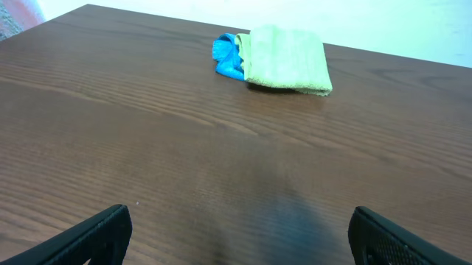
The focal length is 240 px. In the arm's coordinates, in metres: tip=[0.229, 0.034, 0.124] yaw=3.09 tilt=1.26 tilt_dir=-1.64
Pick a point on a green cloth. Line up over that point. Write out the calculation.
Green cloth: pixel (281, 52)
Going straight down, the gripper lands: below the image
Gap right in the image ≈ 0.074 m
Gap up in the image ≈ 0.320 m
Image right, in the arm's axes = (cos(yaw), sin(yaw)) = (cos(3.09), sin(3.09)) = (-0.999, 0.052)
Image up, in the arm's axes = (-sin(yaw), cos(yaw)) = (-0.052, -0.999)
Move = gap right × image right + gap up × image up = 0.074 × (-0.999, 0.052) + 0.320 × (-0.052, -0.999) = (-0.091, -0.316) m
Target = tip + move = (0.229, 0.034) + (-0.091, -0.316) = (0.138, -0.282) m
Distance to move = √((-0.091)² + (-0.316)²) = 0.329 m
Already lined up (within 0.02 m)? 0.329 ≥ 0.02, so no
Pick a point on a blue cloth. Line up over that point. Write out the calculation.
Blue cloth: pixel (226, 57)
Going straight down, the gripper lands: below the image
Gap right in the image ≈ -0.013 m
Gap up in the image ≈ 0.346 m
Image right, in the arm's axes = (cos(yaw), sin(yaw)) = (cos(3.09), sin(3.09)) = (-0.999, 0.052)
Image up, in the arm's axes = (-sin(yaw), cos(yaw)) = (-0.052, -0.999)
Move = gap right × image right + gap up × image up = -0.013 × (-0.999, 0.052) + 0.346 × (-0.052, -0.999) = (-0.005, -0.346) m
Target = tip + move = (0.229, 0.034) + (-0.005, -0.346) = (0.224, -0.312) m
Distance to move = √((-0.005)² + (-0.346)²) = 0.346 m
Already lined up (within 0.02 m)? 0.346 ≥ 0.02, so no
